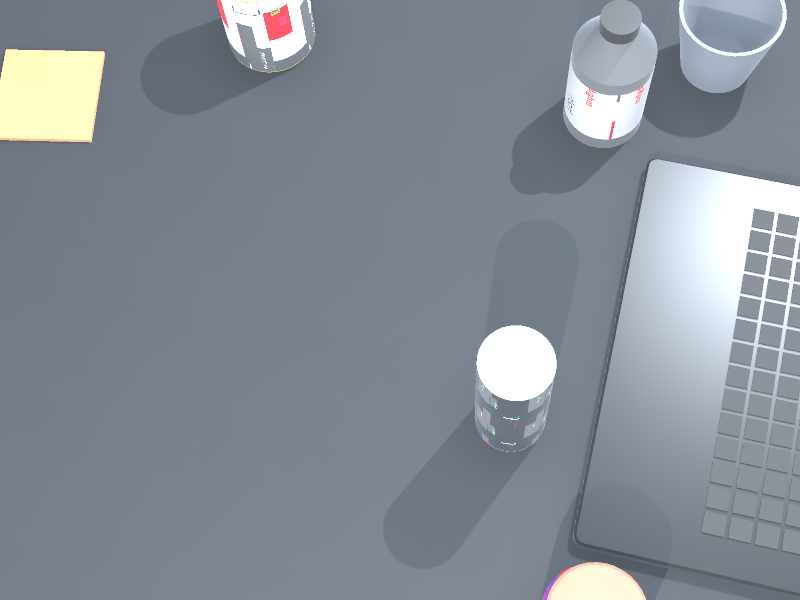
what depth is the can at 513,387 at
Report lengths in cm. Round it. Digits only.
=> 88
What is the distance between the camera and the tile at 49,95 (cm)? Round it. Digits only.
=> 113
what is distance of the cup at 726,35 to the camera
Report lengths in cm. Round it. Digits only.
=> 112
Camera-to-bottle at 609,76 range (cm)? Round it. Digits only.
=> 100
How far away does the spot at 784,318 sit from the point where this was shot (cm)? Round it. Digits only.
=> 102
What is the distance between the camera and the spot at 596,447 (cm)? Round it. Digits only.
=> 98
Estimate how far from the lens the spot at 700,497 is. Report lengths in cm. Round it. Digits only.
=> 97
